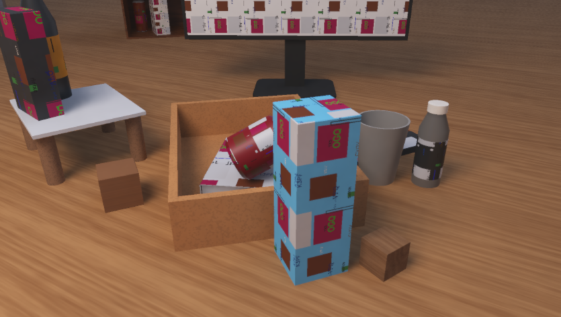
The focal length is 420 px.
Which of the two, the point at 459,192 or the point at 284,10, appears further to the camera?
the point at 284,10

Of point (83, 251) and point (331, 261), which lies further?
point (83, 251)

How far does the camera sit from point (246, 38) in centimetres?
110.9

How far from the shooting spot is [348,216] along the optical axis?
1.553 feet

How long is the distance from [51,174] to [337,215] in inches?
19.31

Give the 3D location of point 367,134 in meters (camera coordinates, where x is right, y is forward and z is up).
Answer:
(0.135, 0.656, 0.037)

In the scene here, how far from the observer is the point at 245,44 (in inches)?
68.46

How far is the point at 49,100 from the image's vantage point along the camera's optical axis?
2.294 ft

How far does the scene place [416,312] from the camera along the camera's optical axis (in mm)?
454

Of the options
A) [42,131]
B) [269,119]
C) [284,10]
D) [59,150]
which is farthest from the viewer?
[284,10]

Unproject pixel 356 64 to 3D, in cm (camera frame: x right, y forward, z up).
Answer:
(25.7, 143.5, 31.9)

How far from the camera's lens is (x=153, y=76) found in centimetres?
129.8

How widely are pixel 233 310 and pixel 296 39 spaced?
2.656 ft

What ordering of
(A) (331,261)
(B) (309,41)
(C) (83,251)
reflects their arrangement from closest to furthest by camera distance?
1. (A) (331,261)
2. (C) (83,251)
3. (B) (309,41)

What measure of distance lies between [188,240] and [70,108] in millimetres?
384

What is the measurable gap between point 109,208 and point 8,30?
318mm

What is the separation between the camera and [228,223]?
0.544 meters

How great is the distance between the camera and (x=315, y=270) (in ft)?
1.608

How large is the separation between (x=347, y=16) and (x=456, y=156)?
18.97 inches

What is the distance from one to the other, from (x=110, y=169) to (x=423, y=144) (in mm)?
481

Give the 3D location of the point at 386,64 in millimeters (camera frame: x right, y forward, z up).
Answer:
(359, 1434, 319)

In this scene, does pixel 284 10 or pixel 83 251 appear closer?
pixel 83 251

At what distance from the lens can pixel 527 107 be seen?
1.042m
